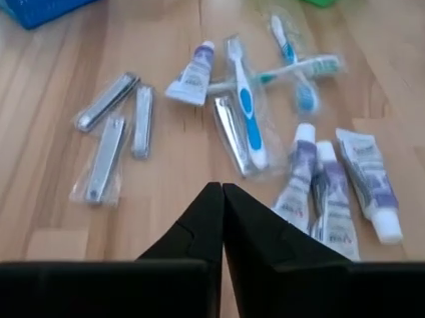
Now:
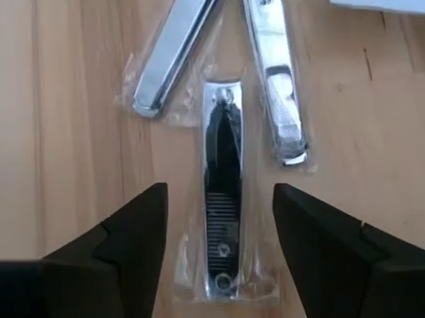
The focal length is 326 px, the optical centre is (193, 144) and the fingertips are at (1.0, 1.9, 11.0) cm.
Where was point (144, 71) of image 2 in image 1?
[87, 111]
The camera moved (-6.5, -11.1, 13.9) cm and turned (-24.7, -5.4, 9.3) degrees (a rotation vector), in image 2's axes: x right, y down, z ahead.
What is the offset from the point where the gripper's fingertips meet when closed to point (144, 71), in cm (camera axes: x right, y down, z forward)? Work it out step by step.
In image 1: (87, 111)
Lens distortion: small
With the camera's turn undone = (87, 111) rotated by (24.7, 5.4, -9.3) degrees = (92, -25)
Parallax in y = -25 - 71 = -96 px
Pixels from centre = -25 - 144 = -169 px
Depth = (focal length * move down - pixels from centre * move ahead) / parallax = (326 * (-11.1) - (-169) * 13.9) / (-96) = (-3618.6 - (-2349.1)) / (-96) = -1269.5 / (-96) = 13.2 cm
Right of the camera = (x - centre x) * depth / focal length = (144 - 193) * 13.2 / 326 = -2.0 cm
Down from the camera = (y - centre y) * depth / focal length = (71 - 144) * 13.2 / 326 = -3.0 cm
From the fingertips = (right, down, depth) - fingertips = (-2.0, -3.0, 13.2) - (1.0, 1.9, 11.0) = (-3.0, -4.9, 2.2) cm
Between the fingers? no
